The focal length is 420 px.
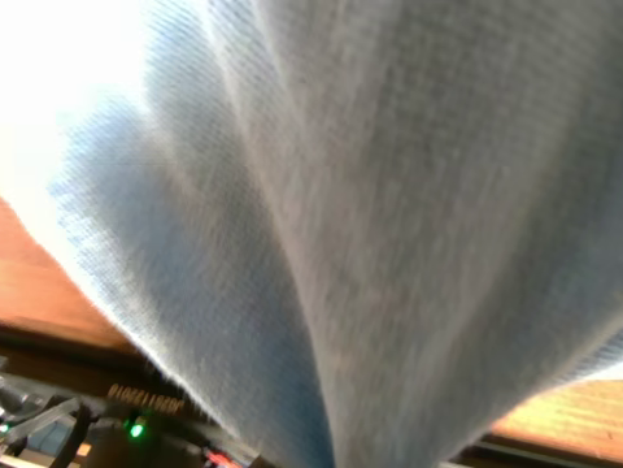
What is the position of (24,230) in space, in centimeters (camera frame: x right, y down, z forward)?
(-11.7, -0.1, 18.2)

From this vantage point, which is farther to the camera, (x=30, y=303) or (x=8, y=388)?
(x=8, y=388)

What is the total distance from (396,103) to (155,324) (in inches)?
3.09

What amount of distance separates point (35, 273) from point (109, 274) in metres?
0.126

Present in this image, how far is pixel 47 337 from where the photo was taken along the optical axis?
0.283 meters

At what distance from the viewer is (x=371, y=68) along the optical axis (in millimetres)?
85

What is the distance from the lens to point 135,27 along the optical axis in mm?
97

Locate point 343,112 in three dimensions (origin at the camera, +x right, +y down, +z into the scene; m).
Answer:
(0.007, -0.026, 0.089)

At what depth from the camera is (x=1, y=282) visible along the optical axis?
0.231 meters

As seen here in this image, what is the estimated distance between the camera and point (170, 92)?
0.337 feet

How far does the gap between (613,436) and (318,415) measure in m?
0.179

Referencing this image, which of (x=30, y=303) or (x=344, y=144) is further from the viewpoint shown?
(x=30, y=303)

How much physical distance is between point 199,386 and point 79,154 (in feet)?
0.213

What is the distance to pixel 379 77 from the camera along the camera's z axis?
8.5 cm

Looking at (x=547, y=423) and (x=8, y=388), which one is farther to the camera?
(x=8, y=388)

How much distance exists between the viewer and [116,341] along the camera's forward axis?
0.827 feet

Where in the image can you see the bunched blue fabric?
(425,195)

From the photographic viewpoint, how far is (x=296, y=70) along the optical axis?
0.294 ft
